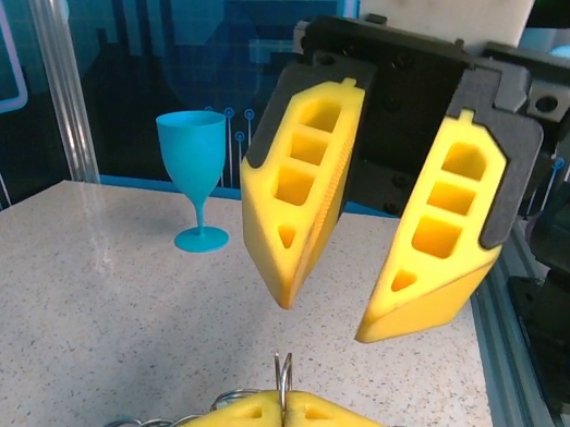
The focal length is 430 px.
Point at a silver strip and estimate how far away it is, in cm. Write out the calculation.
Location: (58, 37)
Opposite edges: (51, 94), (81, 87)
Size in pixels = sqrt((81 - 51)**2 + (94 - 87)**2) = 31 px
Physical size ~ 5.2 cm
Depth = focal length * physical size / size in pixels = 430 * 5.2 / 31 = 72.1 cm
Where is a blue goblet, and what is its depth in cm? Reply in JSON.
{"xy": [192, 135], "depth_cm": 47.8}
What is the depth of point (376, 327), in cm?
10.5
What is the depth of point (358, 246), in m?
0.581
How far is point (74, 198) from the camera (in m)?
0.724
